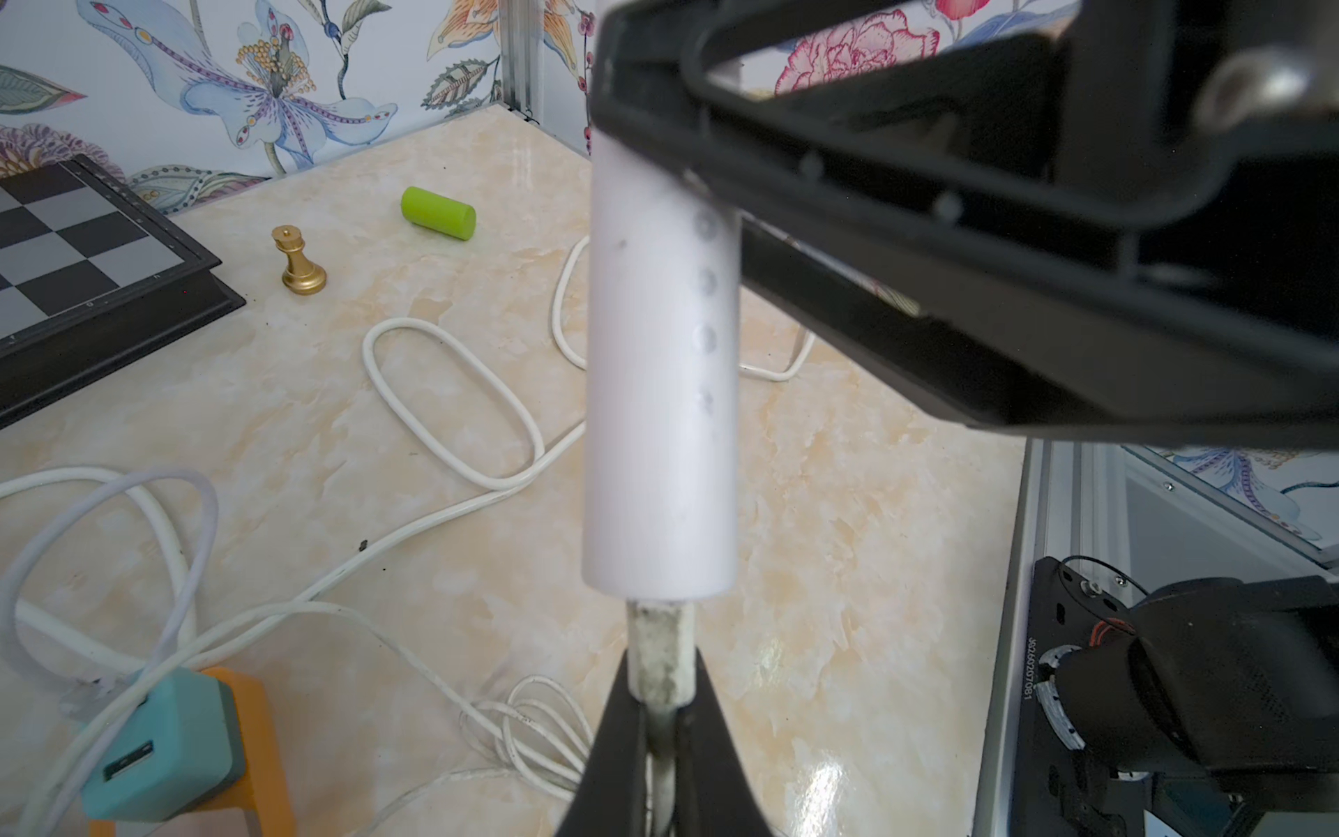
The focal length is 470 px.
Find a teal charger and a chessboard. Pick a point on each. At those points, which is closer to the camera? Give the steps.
Teal charger: pixel (174, 757), depth ≈ 16.1 cm
Chessboard: pixel (109, 286), depth ≈ 29.7 cm
Comparison: 16.1 < 29.7
Answer: teal charger
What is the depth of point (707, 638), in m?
0.29
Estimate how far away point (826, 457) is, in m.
0.39
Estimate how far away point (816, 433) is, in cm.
40.5
